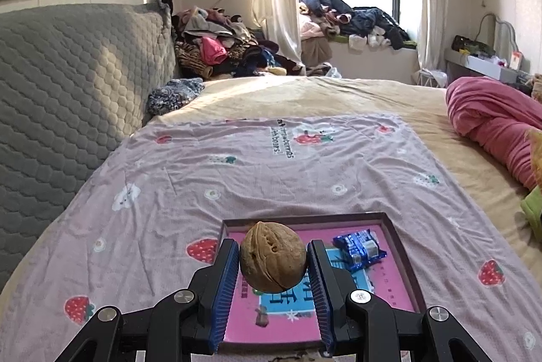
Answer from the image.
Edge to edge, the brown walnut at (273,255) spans 30 mm.
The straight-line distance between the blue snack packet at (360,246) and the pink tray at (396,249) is 71 mm.
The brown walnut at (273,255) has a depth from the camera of 110 mm.
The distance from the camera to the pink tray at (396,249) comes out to 409 mm.
